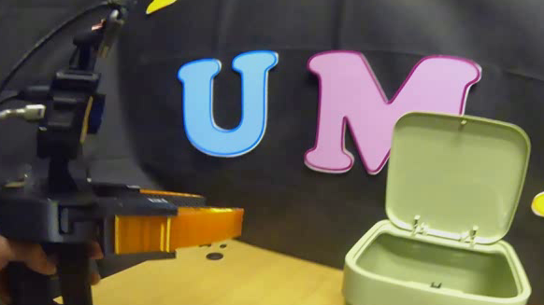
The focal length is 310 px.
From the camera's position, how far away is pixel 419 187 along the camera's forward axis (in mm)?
388

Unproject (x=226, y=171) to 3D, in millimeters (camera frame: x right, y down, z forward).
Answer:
(-124, 53, 813)

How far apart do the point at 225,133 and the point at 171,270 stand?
1.448 ft

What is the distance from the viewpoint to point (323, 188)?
26.47 inches

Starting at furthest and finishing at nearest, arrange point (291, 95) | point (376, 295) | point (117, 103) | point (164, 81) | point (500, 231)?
1. point (117, 103)
2. point (164, 81)
3. point (291, 95)
4. point (500, 231)
5. point (376, 295)

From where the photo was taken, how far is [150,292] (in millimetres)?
629

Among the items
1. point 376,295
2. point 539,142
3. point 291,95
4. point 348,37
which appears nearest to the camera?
point 376,295

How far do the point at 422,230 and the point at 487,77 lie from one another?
1.133 ft

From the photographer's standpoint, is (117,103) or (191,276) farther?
(117,103)

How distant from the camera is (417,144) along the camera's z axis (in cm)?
37.8

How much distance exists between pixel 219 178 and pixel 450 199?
0.616 metres

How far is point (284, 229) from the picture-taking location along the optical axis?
31.24 inches

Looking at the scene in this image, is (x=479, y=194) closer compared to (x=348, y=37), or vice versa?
(x=479, y=194)

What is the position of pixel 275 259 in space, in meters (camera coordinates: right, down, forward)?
(0.001, 0.350, 0.826)

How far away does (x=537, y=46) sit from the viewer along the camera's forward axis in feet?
1.197

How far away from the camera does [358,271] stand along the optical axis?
0.823ft

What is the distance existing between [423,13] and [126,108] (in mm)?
935

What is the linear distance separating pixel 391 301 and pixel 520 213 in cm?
42.8

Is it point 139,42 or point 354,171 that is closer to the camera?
point 354,171

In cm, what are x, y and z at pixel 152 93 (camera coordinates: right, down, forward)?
(-37.7, -22.2, 87.4)

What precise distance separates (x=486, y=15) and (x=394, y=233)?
51.0 centimetres

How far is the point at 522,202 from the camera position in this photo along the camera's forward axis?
42.4 centimetres

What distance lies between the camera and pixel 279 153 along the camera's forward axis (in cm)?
71.3
